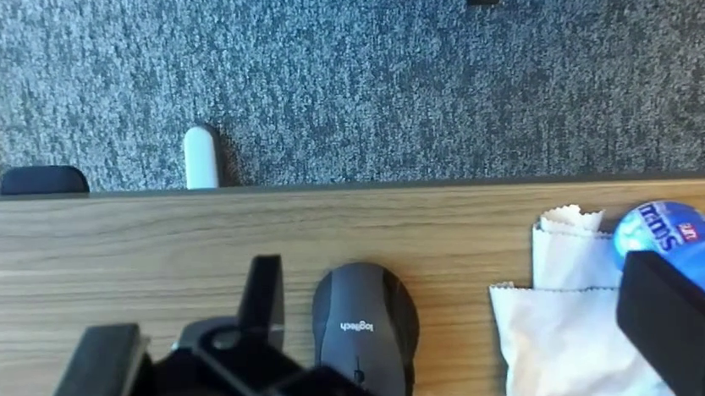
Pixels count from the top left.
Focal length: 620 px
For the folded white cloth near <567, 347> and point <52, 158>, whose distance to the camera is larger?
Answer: Point <52, 158>, it's more distant.
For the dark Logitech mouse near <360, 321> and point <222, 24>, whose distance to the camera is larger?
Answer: Point <222, 24>, it's more distant.
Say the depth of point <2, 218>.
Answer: It's 439 millimetres away.
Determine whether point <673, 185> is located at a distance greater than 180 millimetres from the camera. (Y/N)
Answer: Y
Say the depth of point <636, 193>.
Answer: Maybe 370 millimetres.
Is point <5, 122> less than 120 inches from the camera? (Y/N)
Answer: Y
